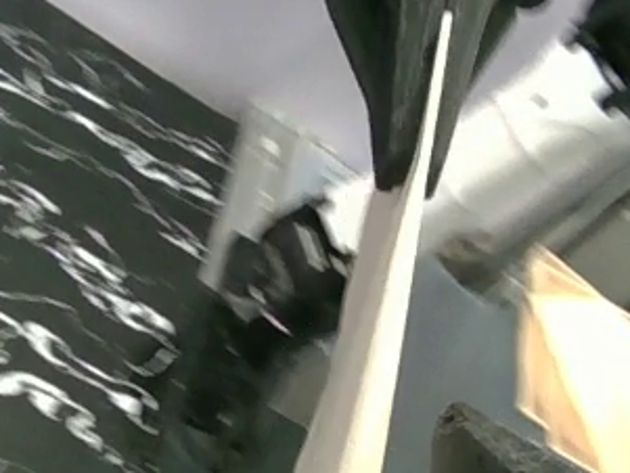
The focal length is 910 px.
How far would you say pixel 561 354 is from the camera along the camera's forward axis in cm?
99.7

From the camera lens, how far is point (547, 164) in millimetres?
576

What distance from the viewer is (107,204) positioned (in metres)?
0.719

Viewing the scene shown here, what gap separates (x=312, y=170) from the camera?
923 millimetres

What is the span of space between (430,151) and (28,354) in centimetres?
46.0

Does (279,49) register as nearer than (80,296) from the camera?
No

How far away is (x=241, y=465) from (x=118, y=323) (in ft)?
0.456

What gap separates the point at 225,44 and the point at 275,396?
0.355 metres

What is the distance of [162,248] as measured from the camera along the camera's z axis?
0.732m

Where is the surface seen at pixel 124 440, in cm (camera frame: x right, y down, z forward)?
(-13.1, 14.0, 60.3)

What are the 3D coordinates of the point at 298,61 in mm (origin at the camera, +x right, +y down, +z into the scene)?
(-19, -167, 889)

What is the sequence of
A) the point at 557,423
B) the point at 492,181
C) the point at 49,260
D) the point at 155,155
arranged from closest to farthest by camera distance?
the point at 492,181 → the point at 49,260 → the point at 155,155 → the point at 557,423

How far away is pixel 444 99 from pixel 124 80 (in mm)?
664

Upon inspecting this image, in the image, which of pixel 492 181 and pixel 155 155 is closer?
pixel 492 181

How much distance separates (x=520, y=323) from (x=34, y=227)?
565 mm

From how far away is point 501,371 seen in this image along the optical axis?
939mm

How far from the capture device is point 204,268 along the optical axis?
0.749m

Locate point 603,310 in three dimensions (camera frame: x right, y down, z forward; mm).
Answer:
(329, 88, 1081)

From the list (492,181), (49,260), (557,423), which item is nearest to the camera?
(492,181)

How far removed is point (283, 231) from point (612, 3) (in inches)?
9.71

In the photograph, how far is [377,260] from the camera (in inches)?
7.54

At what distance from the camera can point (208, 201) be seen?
0.800 m

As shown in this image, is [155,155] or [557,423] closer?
[155,155]
